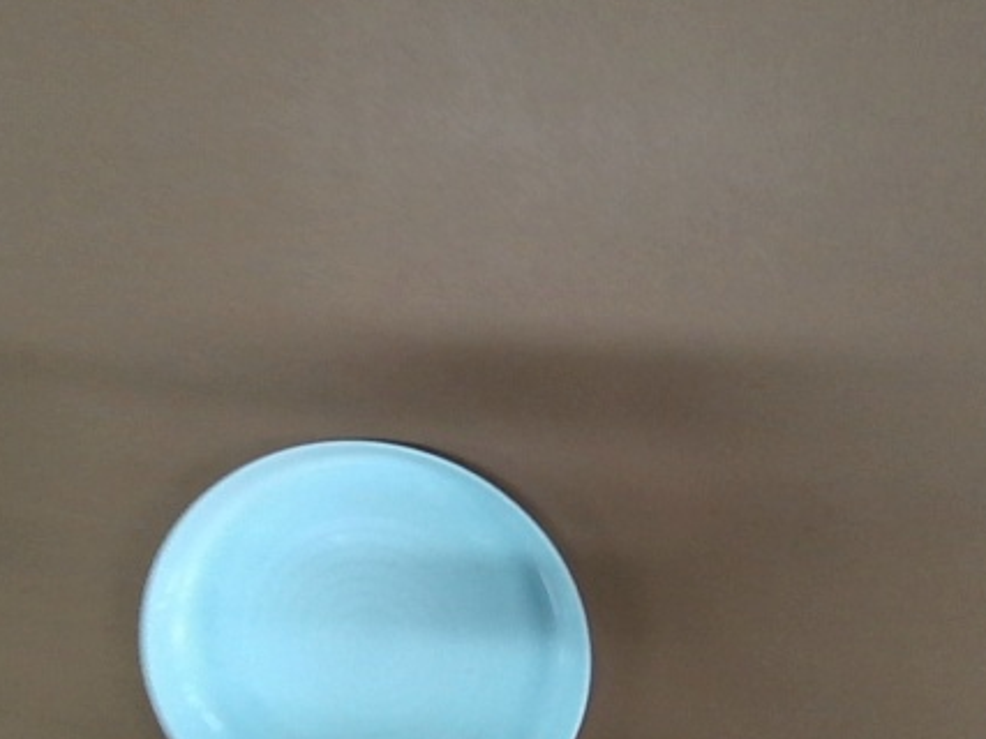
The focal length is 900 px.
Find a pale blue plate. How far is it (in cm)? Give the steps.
Location: (365, 631)
Opposite edges: (142, 648), (589, 648)
Size in pixels = 589 - 142 = 447 px
True size: about 18.5 cm
Depth = focal length * true size / size in pixels = 900 * 18.5 / 447 = 37.2 cm
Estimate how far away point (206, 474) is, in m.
0.365
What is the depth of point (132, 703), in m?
0.393
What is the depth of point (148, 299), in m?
0.350
